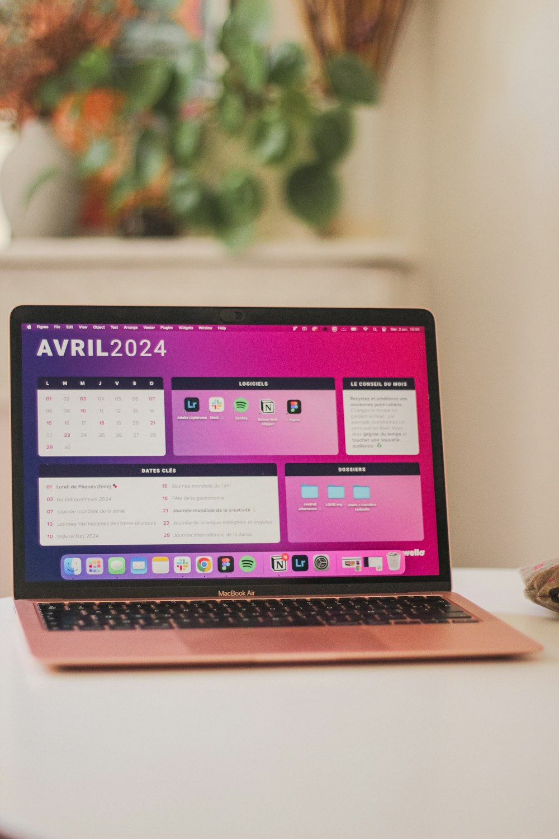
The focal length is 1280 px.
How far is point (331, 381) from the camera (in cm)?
90.0
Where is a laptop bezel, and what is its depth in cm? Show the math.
Pixel: (218, 319)
Edge pixels: (13, 449), (439, 449)
Size in the image = 439 - 13 = 426 px
Physical size ≈ 28.9 cm
Distance from the camera = focal length × physical size / size in the image = 1280 × 28.9 / 426 = 86.8 cm
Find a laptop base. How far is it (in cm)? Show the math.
Pixel: (275, 642)
Edge pixels: (28, 642), (535, 642)
Size in the image = 535 - 28 = 507 px
Physical size ≈ 29.5 cm
Distance from the camera = focal length × physical size / size in the image = 1280 × 29.5 / 507 = 74.5 cm
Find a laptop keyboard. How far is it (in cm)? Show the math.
Pixel: (253, 615)
Edge pixels: (42, 615), (471, 615)
Size in the image = 471 - 42 = 429 px
Physical size ≈ 26.9 cm
Distance from the camera = focal length × physical size / size in the image = 1280 × 26.9 / 429 = 80.3 cm
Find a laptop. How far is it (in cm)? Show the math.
Pixel: (233, 486)
Edge pixels: (15, 444), (539, 646)
Size in the image = √((539 - 15)² + (646 - 444)²) = 562 px
Physical size ≈ 38.0 cm
Distance from the camera = focal length × physical size / size in the image = 1280 × 38.0 / 562 = 86.5 cm
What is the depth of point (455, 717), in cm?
66.9
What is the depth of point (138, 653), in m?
0.727
